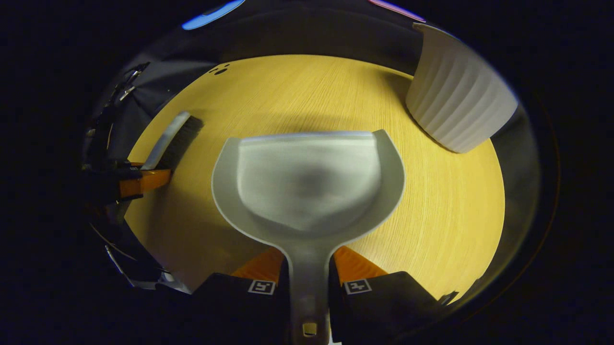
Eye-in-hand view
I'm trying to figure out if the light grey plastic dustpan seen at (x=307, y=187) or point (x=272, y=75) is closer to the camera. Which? light grey plastic dustpan seen at (x=307, y=187)
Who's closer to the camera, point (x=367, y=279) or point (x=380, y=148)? point (x=367, y=279)
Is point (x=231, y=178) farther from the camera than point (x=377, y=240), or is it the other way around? point (x=231, y=178)
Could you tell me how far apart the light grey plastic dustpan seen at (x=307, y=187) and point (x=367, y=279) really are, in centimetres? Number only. 12.0
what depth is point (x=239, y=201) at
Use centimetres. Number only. 15.8
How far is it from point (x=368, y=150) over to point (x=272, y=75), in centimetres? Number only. 27.5
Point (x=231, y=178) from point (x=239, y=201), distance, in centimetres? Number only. 3.2
